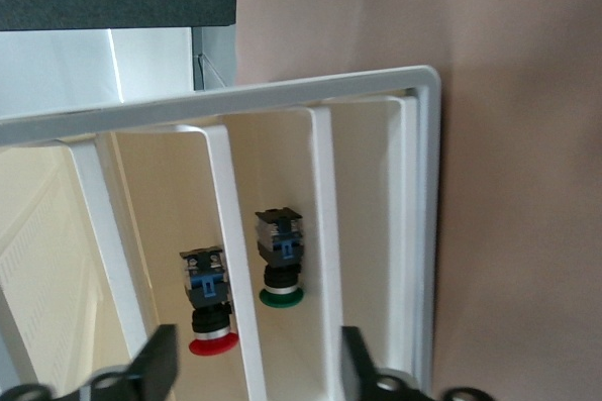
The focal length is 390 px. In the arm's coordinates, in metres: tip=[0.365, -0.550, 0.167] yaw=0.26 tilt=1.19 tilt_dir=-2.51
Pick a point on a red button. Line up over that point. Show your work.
Red button: at (208, 300)
Spot straight below the gripper: (537, 260)
Offset right in the picture ~ -0.127 m
Offset up in the picture ~ -0.061 m
Picture right, in the arm's axes = (cos(yaw), sin(yaw)) = (cos(0.26), sin(0.26)) = (0.966, 0.257)
Picture up, in the arm's axes = (-sin(yaw), cos(yaw)) = (-0.257, 0.966)
Move = offset right * picture right + offset up * picture up = -0.127 * (0.966, 0.257) + (-0.061) * (-0.257, 0.966) = (-0.107, -0.092) m
New position = tip + move = (0.365, -0.550) + (-0.107, -0.092) = (0.258, -0.642) m
Distance to move = sqrt((-0.107)**2 + (-0.092)**2) = 0.141 m
Lined up already (within 0.02 m)? 0.141 >= 0.02, so no
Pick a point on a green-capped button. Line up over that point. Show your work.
Green-capped button: at (282, 259)
Spot straight below the gripper: (537, 260)
Offset right in the picture ~ -0.129 m
Offset up in the picture ~ -0.043 m
Picture right, in the arm's axes = (cos(yaw), sin(yaw)) = (cos(0.26), sin(0.26)) = (0.966, 0.257)
Picture up, in the arm's axes = (-sin(yaw), cos(yaw)) = (-0.257, 0.966)
Move = offset right * picture right + offset up * picture up = -0.129 * (0.966, 0.257) + (-0.043) * (-0.257, 0.966) = (-0.114, -0.075) m
New position = tip + move = (0.365, -0.550) + (-0.114, -0.075) = (0.251, -0.625) m
Distance to move = sqrt((-0.114)**2 + (-0.075)**2) = 0.136 m
Lined up already (within 0.02 m)? 0.136 >= 0.02, so no
